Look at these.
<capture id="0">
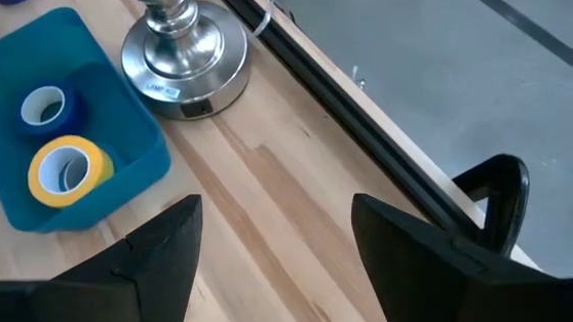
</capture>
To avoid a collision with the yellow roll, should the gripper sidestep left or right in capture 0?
right

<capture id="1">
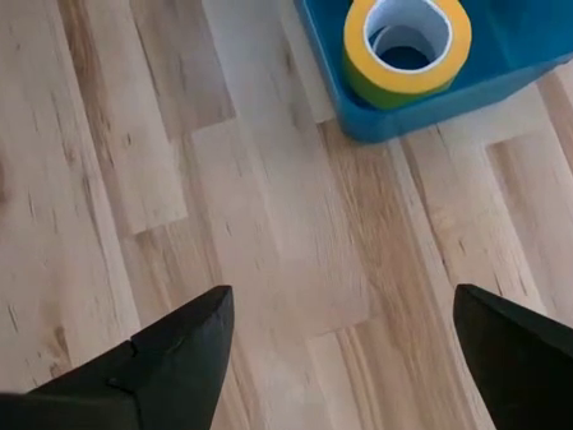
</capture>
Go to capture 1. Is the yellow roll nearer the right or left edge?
right

